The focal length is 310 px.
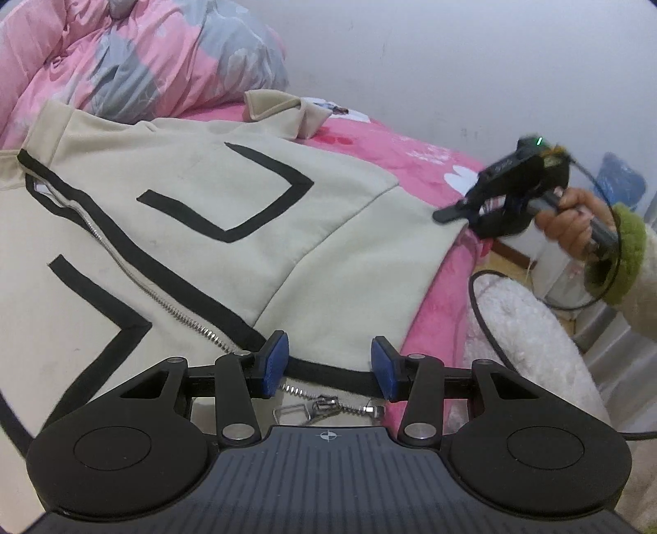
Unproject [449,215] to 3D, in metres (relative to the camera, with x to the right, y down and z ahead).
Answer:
(0.123, -0.056, 0.293)

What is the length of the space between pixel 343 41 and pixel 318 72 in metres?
0.217

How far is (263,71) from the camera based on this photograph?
597 mm

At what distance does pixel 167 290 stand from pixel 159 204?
0.104 meters

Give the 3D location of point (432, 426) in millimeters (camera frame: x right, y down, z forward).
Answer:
(24, 37, 63)

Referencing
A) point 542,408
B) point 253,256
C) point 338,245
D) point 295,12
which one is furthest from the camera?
point 295,12

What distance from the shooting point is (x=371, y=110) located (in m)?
1.333

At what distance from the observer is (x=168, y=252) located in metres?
0.193

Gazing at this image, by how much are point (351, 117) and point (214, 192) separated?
1.848 ft

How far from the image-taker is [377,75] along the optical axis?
4.046ft

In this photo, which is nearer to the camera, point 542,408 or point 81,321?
point 542,408

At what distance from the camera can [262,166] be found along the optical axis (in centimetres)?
30.9

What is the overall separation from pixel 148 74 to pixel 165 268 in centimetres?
41.1

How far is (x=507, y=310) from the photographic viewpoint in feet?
0.813

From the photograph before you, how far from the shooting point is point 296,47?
4.263 ft

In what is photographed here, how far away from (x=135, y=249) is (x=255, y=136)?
0.230 meters

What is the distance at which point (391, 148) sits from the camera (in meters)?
0.540

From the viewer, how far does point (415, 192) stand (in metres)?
0.389

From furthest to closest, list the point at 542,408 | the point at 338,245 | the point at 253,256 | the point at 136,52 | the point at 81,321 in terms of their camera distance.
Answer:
the point at 136,52, the point at 338,245, the point at 253,256, the point at 81,321, the point at 542,408

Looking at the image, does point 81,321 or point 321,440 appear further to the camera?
point 81,321

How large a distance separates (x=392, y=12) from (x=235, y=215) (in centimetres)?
144.0

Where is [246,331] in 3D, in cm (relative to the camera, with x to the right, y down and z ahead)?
(-4.5, 3.4, 16.2)
